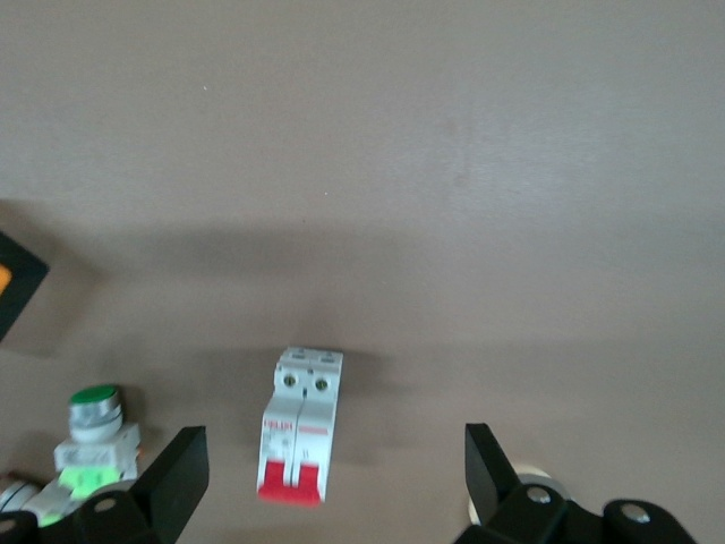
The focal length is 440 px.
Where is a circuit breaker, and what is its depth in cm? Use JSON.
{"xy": [298, 422], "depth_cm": 22.7}
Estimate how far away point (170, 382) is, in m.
0.291
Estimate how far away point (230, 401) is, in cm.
29.2
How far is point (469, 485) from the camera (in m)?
0.144
